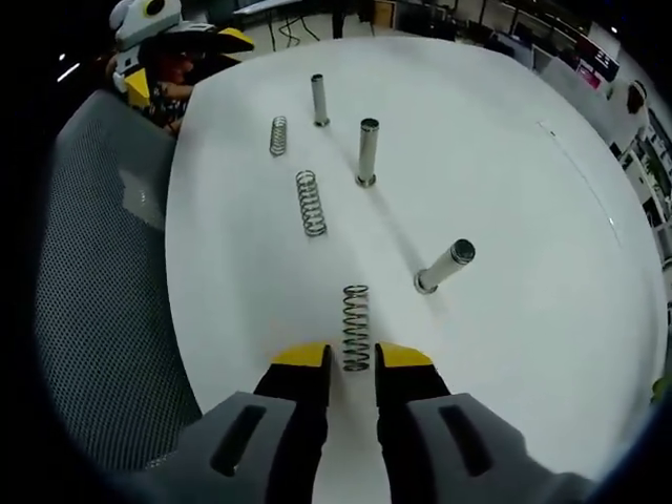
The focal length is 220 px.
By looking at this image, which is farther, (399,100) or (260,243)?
(399,100)

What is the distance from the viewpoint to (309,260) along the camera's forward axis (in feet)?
0.49

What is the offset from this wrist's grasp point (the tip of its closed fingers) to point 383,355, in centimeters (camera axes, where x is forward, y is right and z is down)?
(-2.9, 1.5, -1.2)

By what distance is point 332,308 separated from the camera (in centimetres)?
13.6

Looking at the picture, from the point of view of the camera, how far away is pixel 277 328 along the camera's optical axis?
13.2cm

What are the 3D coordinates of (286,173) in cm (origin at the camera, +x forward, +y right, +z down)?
(18.3, -5.0, -6.7)

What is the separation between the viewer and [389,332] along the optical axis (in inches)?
5.04

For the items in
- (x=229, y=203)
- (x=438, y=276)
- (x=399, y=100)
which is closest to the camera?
(x=438, y=276)

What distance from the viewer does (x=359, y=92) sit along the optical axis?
0.790 feet

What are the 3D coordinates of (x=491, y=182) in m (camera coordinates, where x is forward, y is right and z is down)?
(0.175, 0.145, -0.066)

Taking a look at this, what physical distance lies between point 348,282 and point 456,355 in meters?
0.09

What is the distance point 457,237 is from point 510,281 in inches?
2.27

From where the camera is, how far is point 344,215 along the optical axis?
16.2 cm

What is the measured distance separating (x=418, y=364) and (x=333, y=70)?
40.0 cm

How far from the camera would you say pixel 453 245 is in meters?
0.09

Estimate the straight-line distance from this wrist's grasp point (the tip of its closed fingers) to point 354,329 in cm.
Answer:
1.5

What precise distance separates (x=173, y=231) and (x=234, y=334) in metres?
0.12

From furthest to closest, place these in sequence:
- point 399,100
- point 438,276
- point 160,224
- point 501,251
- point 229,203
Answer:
1. point 399,100
2. point 160,224
3. point 229,203
4. point 501,251
5. point 438,276

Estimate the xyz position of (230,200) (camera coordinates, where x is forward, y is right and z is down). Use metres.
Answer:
(0.176, -0.100, -0.044)

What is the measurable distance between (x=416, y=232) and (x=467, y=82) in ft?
1.22

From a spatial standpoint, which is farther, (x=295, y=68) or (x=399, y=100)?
(x=295, y=68)

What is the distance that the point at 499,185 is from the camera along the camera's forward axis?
173 millimetres

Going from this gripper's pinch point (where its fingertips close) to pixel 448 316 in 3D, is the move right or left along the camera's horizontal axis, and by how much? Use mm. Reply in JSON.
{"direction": "right", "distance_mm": 65}

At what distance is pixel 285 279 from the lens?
0.14 m

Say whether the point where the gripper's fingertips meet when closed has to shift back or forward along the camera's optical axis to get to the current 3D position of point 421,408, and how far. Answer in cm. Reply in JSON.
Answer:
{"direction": "back", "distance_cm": 7.4}

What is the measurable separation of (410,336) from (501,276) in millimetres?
86

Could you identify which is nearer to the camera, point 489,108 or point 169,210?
point 169,210
